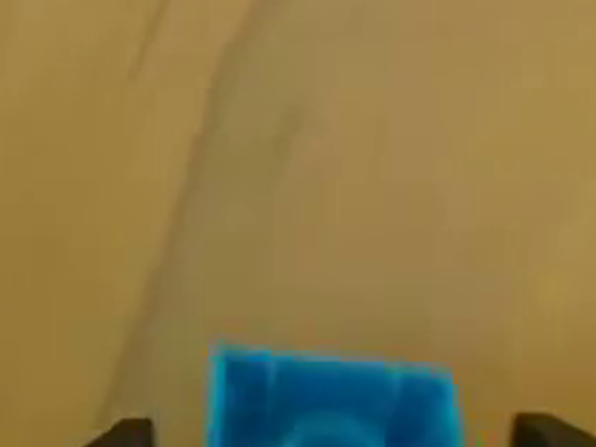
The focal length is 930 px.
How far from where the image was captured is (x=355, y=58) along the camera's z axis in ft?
0.470

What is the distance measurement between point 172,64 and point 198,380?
0.156ft

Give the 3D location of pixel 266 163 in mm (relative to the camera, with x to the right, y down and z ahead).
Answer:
(-5, -9, 140)

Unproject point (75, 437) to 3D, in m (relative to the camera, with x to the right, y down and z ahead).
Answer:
(-0.033, 0.032, 0.134)

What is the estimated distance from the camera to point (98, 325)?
0.444 ft

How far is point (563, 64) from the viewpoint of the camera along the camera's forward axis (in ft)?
0.482

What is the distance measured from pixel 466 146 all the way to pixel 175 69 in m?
0.046

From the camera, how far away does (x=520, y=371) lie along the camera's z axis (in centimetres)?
14.2

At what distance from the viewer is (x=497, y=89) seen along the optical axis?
0.477 feet

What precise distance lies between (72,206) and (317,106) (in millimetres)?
40

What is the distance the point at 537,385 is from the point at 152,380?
5.9 centimetres

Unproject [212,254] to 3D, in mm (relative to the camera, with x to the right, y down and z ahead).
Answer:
(-13, 5, 138)

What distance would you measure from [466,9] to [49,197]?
0.228 feet

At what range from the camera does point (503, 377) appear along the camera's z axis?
142 millimetres

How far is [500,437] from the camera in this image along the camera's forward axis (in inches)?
5.54

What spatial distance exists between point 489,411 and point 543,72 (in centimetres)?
5.3

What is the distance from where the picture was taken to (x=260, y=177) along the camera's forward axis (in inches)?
5.51

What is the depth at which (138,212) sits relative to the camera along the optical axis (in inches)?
5.41
